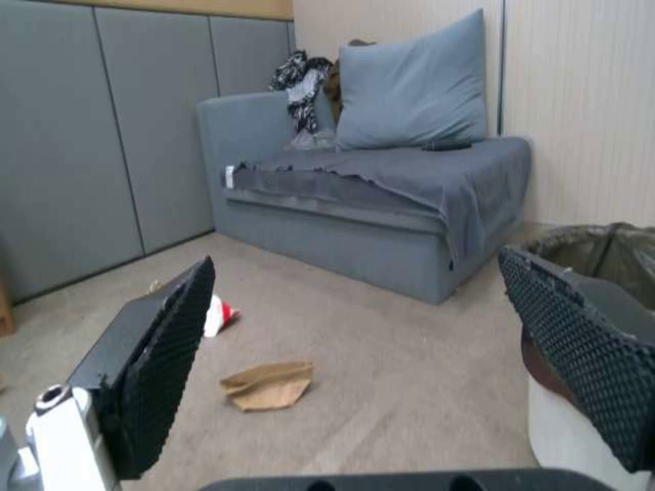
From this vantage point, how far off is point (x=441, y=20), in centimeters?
147.5 cm.
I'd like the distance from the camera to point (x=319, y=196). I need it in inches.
45.7 in.
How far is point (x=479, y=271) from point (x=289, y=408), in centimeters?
76.2 cm.
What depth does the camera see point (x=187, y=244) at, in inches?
68.8 in.
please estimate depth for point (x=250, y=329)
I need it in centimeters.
93.4 cm.
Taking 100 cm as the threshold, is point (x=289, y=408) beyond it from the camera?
No.
